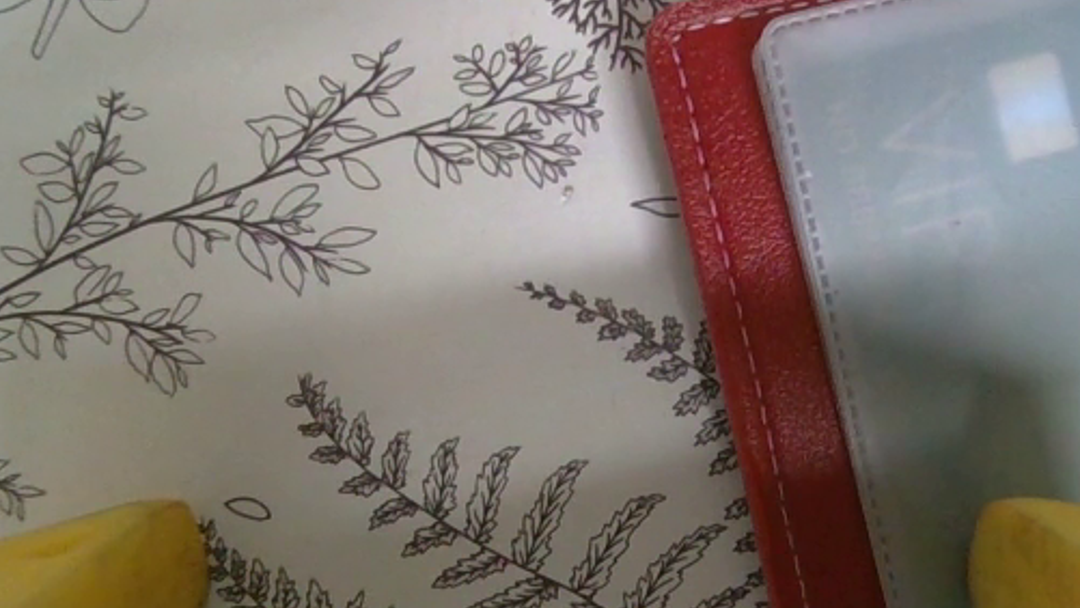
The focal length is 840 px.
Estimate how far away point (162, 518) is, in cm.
8.3
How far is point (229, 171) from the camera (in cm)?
9.8
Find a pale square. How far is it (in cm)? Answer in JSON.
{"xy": [1035, 106], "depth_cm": 9.6}
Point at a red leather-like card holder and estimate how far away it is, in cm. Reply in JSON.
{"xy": [736, 356], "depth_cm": 9.4}
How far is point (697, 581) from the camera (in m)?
0.098
